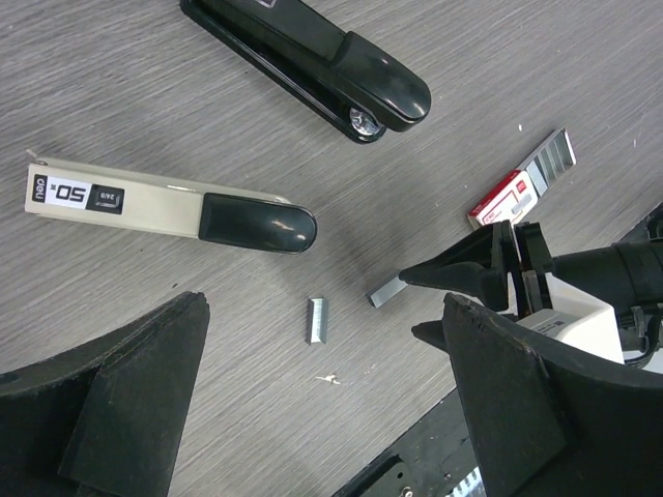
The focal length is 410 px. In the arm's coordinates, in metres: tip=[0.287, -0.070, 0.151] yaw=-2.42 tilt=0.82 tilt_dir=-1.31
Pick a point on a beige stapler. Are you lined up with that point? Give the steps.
Beige stapler: pixel (135, 197)
Where the gripper would land if lowered vertically: (237, 247)
Gap right in the image ~ -0.060 m
Gap up in the image ~ 0.037 m
Image right, in the arm's axes = (cos(yaw), sin(yaw)) = (cos(-2.42), sin(-2.42)) = (-0.751, -0.661)
Image up, in the arm's axes = (-sin(yaw), cos(yaw)) = (0.661, -0.751)
Move = gap right * image right + gap up * image up = -0.060 * (-0.751, -0.661) + 0.037 * (0.661, -0.751) = (0.070, 0.012) m
New position = tip + move = (0.287, -0.070) + (0.070, 0.012) = (0.357, -0.058) m
Distance to move = sqrt(0.070**2 + 0.012**2) = 0.071 m
Lined up (within 0.02 m)? 0.071 >= 0.02, so no
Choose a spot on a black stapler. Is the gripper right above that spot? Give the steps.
Black stapler: pixel (311, 57)
Where the gripper would land if lowered vertically: (237, 247)
Gap right in the image ~ 0.032 m
Gap up in the image ~ 0.110 m
Image right, in the arm's axes = (cos(yaw), sin(yaw)) = (cos(-2.42), sin(-2.42)) = (-0.751, -0.661)
Image up, in the arm's axes = (-sin(yaw), cos(yaw)) = (0.661, -0.751)
Move = gap right * image right + gap up * image up = 0.032 * (-0.751, -0.661) + 0.110 * (0.661, -0.751) = (0.049, -0.104) m
New position = tip + move = (0.287, -0.070) + (0.049, -0.104) = (0.336, -0.174) m
Distance to move = sqrt(0.049**2 + (-0.104)**2) = 0.115 m
Lined up (within 0.02 m)? 0.115 >= 0.02, so no
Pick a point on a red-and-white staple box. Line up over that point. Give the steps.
Red-and-white staple box: pixel (508, 192)
Where the gripper would land if lowered vertically: (237, 247)
Gap right in the image ~ 0.238 m
Gap up in the image ~ 0.034 m
Image right, in the arm's axes = (cos(yaw), sin(yaw)) = (cos(-2.42), sin(-2.42)) = (-0.751, -0.661)
Image up, in the arm's axes = (-sin(yaw), cos(yaw)) = (0.661, -0.751)
Move = gap right * image right + gap up * image up = 0.238 * (-0.751, -0.661) + 0.034 * (0.661, -0.751) = (-0.156, -0.183) m
New position = tip + move = (0.287, -0.070) + (-0.156, -0.183) = (0.131, -0.253) m
Distance to move = sqrt((-0.156)**2 + (-0.183)**2) = 0.240 m
Lined up before moving (within 0.02 m)? 0.240 >= 0.02, so no
